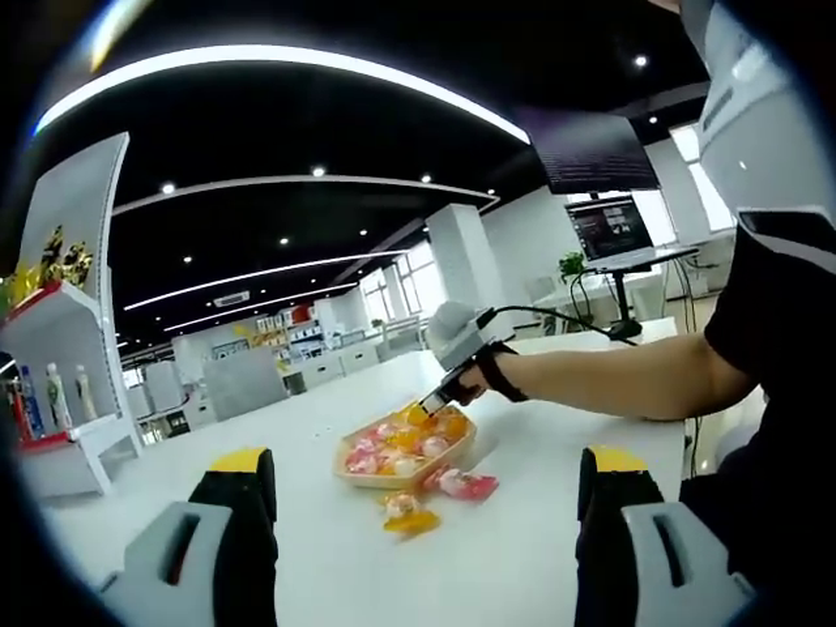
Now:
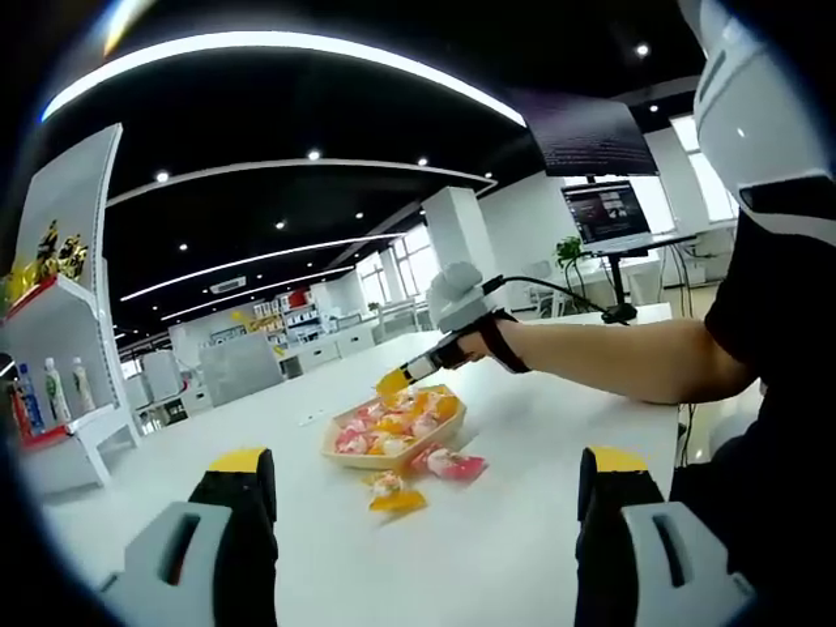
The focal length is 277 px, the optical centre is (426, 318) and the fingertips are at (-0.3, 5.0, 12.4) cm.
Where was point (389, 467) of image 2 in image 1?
[401, 486]
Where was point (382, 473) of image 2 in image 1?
[394, 493]
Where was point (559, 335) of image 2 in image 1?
[561, 363]
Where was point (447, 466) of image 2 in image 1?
[459, 486]
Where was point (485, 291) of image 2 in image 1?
[480, 326]
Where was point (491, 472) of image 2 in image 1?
[502, 491]
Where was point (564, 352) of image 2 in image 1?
[566, 379]
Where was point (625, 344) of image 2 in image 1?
[628, 367]
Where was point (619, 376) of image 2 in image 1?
[623, 398]
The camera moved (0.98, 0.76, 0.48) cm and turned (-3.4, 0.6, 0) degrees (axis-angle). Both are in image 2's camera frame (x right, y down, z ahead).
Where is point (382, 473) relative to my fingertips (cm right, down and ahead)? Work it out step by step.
Match in image 1: (394, 493)
Lens distortion: too large to triangulate
Depth ~ 25.2 cm
Right of the camera ~ -4.6 cm
Down from the camera ~ 16.0 cm
From the fingertips = (right, down, depth) - fingertips = (-4.6, 16.0, 25.2) - (-0.3, 5.0, 12.4) = (-4.3, 11.0, 12.8) cm
Between the fingers? no
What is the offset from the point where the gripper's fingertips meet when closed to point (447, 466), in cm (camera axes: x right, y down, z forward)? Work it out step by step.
Match in image 1: (459, 486)
Lens distortion: too large to triangulate
Depth ~ 24.1 cm
Right of the camera ~ 2.0 cm
Down from the camera ~ 14.4 cm
From the fingertips = (right, down, depth) - fingertips = (2.0, 14.4, 24.1) - (-0.3, 5.0, 12.4) = (2.3, 9.4, 11.7) cm
Between the fingers? no
